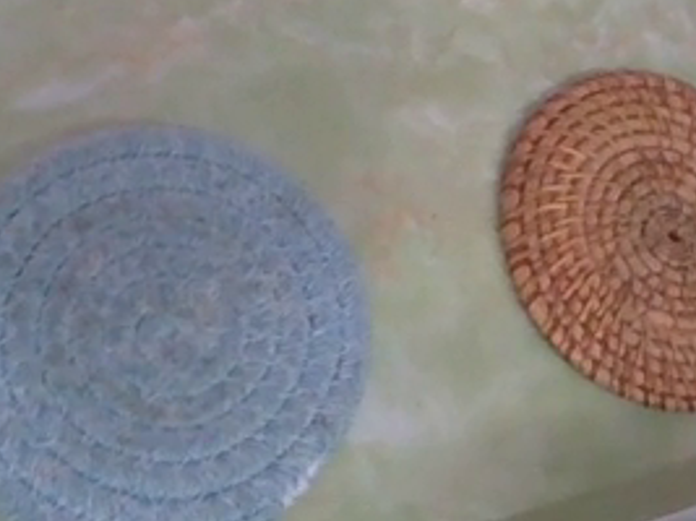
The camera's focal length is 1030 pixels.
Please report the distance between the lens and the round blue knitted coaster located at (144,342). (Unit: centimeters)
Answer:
Looks like 24.7 cm.
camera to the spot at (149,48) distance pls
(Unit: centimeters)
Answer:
It's roughly 27.8 cm from the lens.
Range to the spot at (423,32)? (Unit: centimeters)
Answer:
Its depth is about 30.5 cm.
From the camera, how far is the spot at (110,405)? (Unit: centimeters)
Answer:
About 24.1 cm.
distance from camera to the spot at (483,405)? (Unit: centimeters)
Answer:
Looks like 27.4 cm.
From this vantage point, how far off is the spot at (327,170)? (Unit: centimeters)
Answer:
About 28.2 cm.
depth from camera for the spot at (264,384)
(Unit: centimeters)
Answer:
25.2 cm, roughly.
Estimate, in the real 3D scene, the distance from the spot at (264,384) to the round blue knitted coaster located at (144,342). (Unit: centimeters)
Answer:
Straight line: 3.1 cm.
